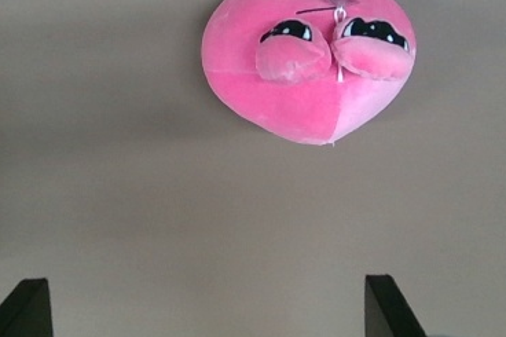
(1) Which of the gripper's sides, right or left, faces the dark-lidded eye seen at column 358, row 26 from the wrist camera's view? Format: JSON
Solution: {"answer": "right"}
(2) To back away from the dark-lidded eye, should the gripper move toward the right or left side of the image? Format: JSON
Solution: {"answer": "left"}
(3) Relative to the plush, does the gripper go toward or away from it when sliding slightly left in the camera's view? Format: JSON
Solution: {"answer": "away from"}
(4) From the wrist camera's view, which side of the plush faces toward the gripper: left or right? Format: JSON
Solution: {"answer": "left"}
